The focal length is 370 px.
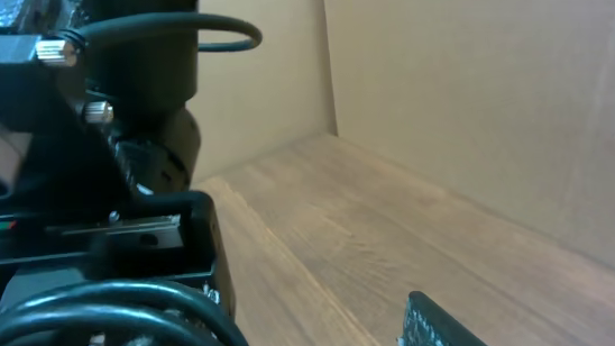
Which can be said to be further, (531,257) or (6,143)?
(531,257)

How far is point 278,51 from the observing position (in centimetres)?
102.6

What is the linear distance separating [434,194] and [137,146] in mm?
746

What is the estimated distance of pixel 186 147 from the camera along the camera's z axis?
0.631 feet

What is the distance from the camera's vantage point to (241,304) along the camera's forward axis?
24.39 inches

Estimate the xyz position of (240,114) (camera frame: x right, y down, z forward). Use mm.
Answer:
(-187, -166, 1033)

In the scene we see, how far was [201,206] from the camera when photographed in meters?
0.118

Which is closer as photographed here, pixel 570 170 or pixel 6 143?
pixel 6 143

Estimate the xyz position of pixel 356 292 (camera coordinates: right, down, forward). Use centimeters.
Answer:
(8.2, 19.9, 60.4)

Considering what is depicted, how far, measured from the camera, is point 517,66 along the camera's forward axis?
0.591m

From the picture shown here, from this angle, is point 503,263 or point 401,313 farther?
point 503,263

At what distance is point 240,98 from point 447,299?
731 mm

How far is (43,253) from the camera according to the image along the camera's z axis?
100 millimetres

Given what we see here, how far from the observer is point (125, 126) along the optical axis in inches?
6.57

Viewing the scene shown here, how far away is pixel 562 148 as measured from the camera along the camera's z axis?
1.873 ft

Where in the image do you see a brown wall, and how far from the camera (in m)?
[498,98], 0.639 m

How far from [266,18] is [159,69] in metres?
0.900

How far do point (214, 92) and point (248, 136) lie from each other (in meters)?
0.160
